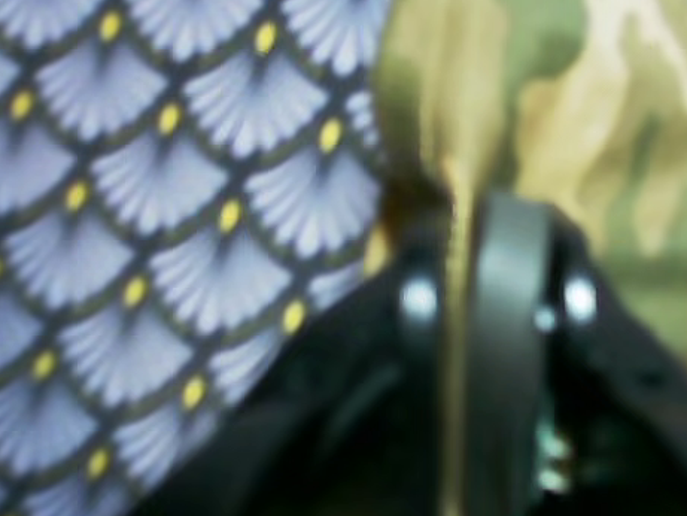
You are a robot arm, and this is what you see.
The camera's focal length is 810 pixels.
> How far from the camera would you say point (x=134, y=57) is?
The camera sees point (x=134, y=57) at a depth of 19.9 cm.
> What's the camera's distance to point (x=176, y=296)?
From the viewpoint of this photo, point (x=176, y=296) is 18.7 cm away.
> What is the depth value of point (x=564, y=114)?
The estimated depth of point (x=564, y=114) from the camera is 13.8 cm.
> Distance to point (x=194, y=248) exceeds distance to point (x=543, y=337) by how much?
The distance from the camera to point (x=194, y=248) exceeds that to point (x=543, y=337) by 8.9 cm.
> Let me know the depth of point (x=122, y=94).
The depth of point (x=122, y=94) is 19.9 cm.
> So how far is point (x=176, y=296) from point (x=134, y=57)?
From point (x=176, y=296) to point (x=134, y=57) it is 5.6 cm.
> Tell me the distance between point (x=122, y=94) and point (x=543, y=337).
The real-world distance between point (x=122, y=94) and point (x=543, y=337) is approximately 13.3 cm.
